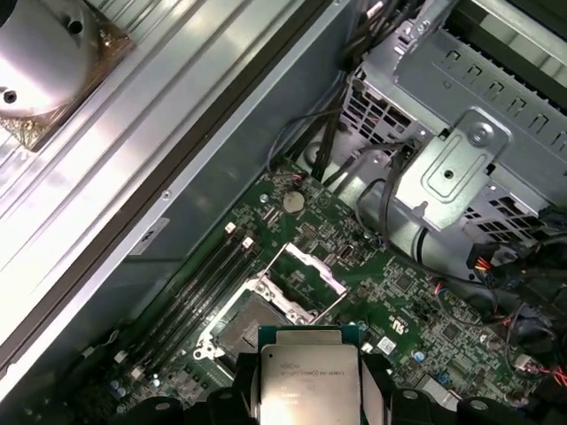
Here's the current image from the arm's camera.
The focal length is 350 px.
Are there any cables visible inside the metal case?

Yes, several cables are visible inside the case.

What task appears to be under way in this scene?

Installing or removing a computer processor

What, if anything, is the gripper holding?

The gripper is holding a square processor with a silver metal top.

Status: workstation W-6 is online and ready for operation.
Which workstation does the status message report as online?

Workstation W-6

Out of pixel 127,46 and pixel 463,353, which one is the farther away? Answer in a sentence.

Measured from the camera, the farther of pixel 127,46 and pixel 463,353 is pixel 127,46.

